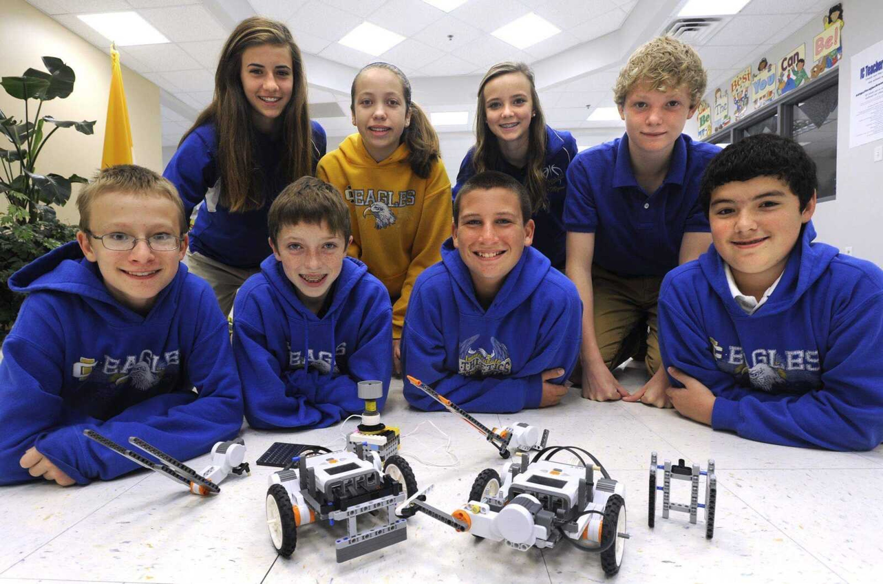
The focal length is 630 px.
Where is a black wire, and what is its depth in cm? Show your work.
Location: (574, 453)
Endpoints: (540, 450), (606, 468)
Span in pixels = sqrt((606 - 540)**2 + (468 - 450)**2) = 68 px
True span ~ 8.8 cm
Distance = focal length * true span / span in pixels = 630 * 8.8 / 68 = 81.5 cm
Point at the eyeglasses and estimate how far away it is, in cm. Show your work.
Location: (131, 242)
Endpoints: (87, 234), (180, 243)
Span in pixels = sqrt((180 - 87)**2 + (243 - 234)**2) = 93 px
True span ~ 13.5 cm
Distance = focal length * true span / span in pixels = 630 * 13.5 / 93 = 91.5 cm
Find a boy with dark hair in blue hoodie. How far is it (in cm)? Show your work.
Location: (309, 318)
Endpoints: (305, 427), (316, 178)
Span in pixels = sqrt((316 - 305)**2 + (427 - 178)**2) = 249 px
True span ~ 43.3 cm
Distance = focal length * true span / span in pixels = 630 * 43.3 / 249 = 109.6 cm
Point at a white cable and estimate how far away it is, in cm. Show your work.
Location: (436, 449)
Endpoints: (402, 434), (459, 463)
Span in pixels = sqrt((459 - 402)**2 + (463 - 434)**2) = 64 px
True span ~ 9.3 cm
Distance = focal length * true span / span in pixels = 630 * 9.3 / 64 = 91.5 cm
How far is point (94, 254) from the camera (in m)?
0.915
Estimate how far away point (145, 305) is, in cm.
96.7
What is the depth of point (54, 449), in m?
0.829
